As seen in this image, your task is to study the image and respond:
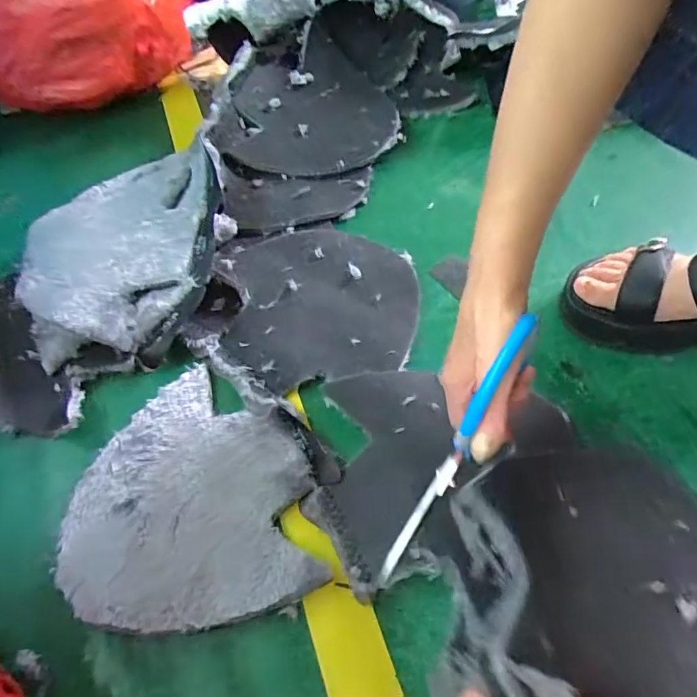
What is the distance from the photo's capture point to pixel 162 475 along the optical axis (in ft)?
1.380

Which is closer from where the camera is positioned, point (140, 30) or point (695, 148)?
point (695, 148)

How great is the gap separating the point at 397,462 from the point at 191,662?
20.8cm

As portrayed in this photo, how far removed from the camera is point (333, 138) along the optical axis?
0.626m

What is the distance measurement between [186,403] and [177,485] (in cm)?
7.6

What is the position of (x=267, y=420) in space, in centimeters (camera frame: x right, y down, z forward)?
(-7.1, 6.3, 44.1)

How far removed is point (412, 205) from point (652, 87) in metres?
0.285

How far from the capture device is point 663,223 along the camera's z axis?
58.9 cm

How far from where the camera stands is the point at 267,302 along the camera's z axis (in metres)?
0.496

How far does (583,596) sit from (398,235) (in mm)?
384

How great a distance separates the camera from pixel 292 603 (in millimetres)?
365

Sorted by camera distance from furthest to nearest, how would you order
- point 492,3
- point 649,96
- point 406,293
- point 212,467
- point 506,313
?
1. point 492,3
2. point 406,293
3. point 212,467
4. point 649,96
5. point 506,313

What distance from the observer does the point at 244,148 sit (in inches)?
23.79

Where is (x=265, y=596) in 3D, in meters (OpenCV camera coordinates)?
(-0.061, 0.180, 0.365)

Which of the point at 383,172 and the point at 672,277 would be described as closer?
the point at 672,277

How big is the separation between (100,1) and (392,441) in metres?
0.639

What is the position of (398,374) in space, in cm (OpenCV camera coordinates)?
(4.5, 2.4, 45.9)

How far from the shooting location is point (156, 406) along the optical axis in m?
0.457

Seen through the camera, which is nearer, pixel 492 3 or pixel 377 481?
pixel 377 481

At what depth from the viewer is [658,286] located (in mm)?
437

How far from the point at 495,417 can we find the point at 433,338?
7.53 inches

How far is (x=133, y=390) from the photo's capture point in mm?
484

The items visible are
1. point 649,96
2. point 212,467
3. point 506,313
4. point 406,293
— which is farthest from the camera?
point 406,293
